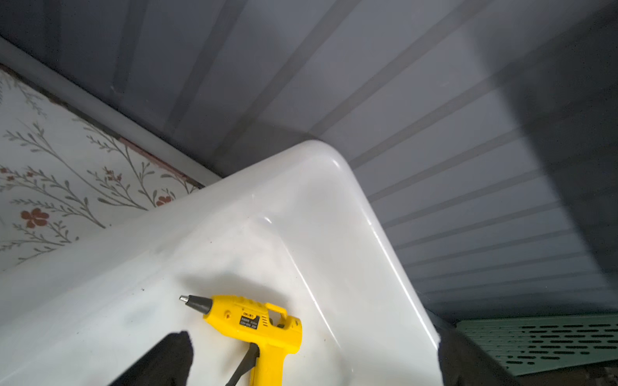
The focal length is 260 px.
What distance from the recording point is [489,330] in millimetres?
516

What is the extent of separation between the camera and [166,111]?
0.28m

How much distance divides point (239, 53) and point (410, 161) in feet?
0.61

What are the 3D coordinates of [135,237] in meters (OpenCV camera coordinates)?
(-0.089, 0.022, 0.136)

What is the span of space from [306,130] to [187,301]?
18.6 cm

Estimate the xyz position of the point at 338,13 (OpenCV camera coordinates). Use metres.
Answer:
(0.021, -0.117, 0.184)

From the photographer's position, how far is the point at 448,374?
8.8 cm

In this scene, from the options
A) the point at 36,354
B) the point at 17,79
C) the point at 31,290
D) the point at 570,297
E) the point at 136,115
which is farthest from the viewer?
the point at 570,297

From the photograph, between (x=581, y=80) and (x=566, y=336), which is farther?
(x=566, y=336)

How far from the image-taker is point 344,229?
288 millimetres

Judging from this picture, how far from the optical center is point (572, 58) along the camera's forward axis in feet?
0.58

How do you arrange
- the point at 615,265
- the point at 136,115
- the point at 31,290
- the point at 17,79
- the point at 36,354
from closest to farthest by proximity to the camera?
1. the point at 31,290
2. the point at 36,354
3. the point at 17,79
4. the point at 136,115
5. the point at 615,265

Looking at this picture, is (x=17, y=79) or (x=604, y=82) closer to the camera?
(x=604, y=82)

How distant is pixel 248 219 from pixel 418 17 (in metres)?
0.24

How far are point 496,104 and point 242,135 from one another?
0.777 feet

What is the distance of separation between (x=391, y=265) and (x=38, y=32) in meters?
0.39

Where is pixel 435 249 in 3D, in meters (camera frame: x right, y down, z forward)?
(0.187, 0.078, 0.386)

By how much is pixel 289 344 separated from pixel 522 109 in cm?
28.8

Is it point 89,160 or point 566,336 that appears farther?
point 566,336

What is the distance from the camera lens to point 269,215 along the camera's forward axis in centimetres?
32.8

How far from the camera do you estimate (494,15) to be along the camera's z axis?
167 mm

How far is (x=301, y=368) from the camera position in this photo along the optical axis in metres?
0.30

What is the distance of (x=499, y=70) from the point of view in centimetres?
19.0
